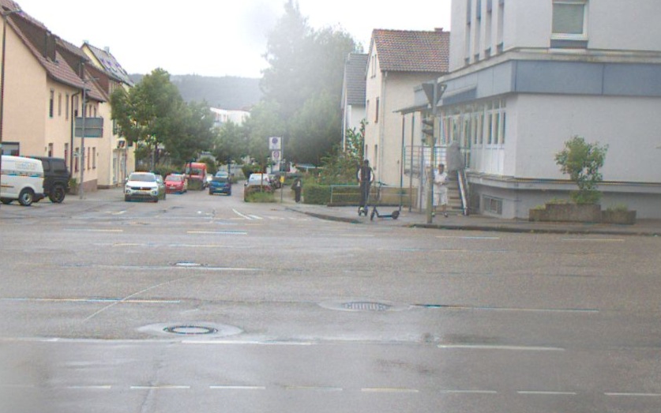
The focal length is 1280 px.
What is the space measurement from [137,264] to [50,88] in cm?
4752

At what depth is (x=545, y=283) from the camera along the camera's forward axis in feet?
71.1

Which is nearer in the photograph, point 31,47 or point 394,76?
point 31,47

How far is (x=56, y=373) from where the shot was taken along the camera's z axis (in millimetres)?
12441

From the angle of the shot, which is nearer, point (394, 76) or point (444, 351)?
point (444, 351)

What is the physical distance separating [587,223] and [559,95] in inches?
234

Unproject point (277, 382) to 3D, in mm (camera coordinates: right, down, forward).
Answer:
(-503, 1583, 11982)

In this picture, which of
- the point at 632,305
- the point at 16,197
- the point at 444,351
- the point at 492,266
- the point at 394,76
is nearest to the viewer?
the point at 444,351

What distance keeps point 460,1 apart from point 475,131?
6.11 metres

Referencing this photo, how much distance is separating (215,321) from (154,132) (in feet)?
206

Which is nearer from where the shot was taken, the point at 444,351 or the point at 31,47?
the point at 444,351

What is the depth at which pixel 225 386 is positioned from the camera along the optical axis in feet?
38.4

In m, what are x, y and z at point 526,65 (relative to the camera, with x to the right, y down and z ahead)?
(6.07, -4.18, 40.27)

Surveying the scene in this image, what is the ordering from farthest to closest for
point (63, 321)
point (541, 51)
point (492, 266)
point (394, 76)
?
1. point (394, 76)
2. point (541, 51)
3. point (492, 266)
4. point (63, 321)

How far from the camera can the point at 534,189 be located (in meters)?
40.7

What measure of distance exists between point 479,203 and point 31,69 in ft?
99.1

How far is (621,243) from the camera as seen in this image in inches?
1168

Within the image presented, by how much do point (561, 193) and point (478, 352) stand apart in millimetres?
27096

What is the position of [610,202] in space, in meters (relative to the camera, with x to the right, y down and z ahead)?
(8.76, -0.11, 40.84)

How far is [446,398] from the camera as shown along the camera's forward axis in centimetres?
1109

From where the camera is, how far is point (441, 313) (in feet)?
57.3

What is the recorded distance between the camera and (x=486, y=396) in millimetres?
11295

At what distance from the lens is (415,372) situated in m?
13.1
